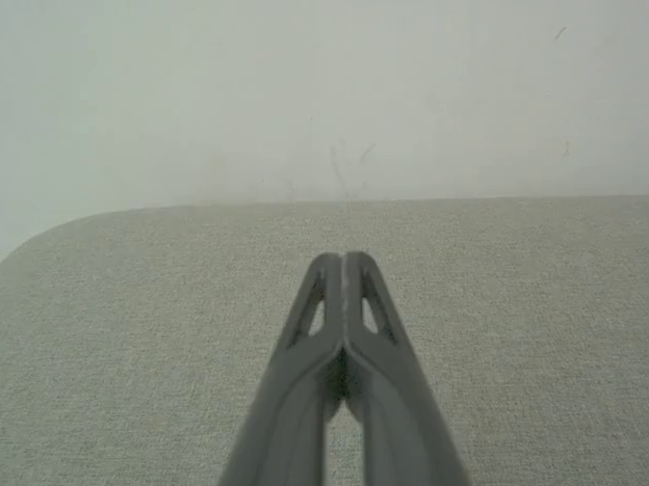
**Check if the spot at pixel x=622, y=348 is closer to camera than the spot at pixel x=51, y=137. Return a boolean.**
true

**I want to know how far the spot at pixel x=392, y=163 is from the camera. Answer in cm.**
Around 58.3 centimetres.

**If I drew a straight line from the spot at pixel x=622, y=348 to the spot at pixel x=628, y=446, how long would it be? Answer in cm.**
Around 6.1 centimetres, point to point.

